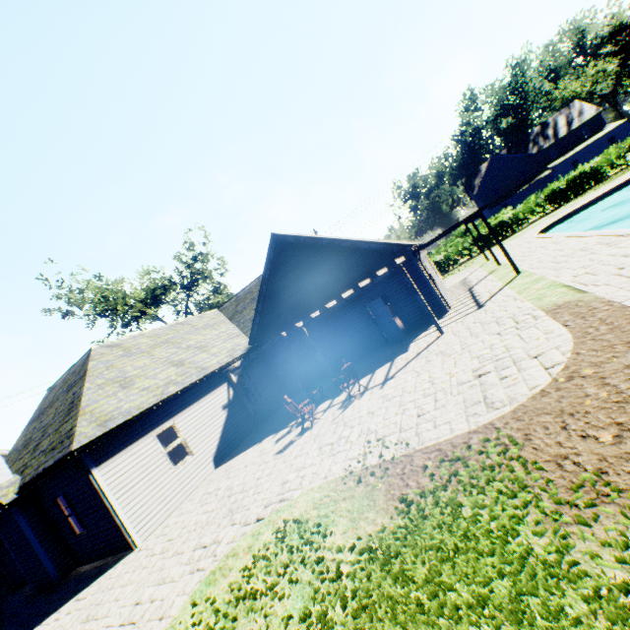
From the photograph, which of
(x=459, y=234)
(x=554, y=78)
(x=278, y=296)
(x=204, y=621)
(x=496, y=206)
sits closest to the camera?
(x=204, y=621)

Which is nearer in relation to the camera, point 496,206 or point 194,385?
point 194,385

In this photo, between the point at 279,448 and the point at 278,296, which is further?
the point at 278,296

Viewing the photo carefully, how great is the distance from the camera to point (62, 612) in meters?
8.12

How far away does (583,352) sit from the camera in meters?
5.37

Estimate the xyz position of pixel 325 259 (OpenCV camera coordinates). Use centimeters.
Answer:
(52, -279, 1583)

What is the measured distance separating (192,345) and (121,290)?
20.8m

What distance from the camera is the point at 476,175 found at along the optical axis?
203ft

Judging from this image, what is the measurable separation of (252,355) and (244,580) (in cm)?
1048

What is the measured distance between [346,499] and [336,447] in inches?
90.0

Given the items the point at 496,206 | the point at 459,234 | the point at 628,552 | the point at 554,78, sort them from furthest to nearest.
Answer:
1. the point at 554,78
2. the point at 496,206
3. the point at 459,234
4. the point at 628,552

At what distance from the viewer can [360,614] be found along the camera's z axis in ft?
10.7

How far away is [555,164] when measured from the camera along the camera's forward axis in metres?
50.6

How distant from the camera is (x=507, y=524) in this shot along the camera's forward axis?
3.25 metres

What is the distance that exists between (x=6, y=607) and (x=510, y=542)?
18.0 meters

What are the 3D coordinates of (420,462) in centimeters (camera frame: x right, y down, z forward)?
(175, 243, 520)

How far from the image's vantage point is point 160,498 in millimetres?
10500

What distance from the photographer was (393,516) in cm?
442

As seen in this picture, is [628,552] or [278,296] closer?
[628,552]

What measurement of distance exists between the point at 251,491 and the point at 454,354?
21.7ft

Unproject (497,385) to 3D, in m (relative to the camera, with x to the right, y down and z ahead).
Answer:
(3.48, 1.34, 6.00)

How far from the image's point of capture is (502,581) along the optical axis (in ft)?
9.10

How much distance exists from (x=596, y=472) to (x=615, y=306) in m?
4.56
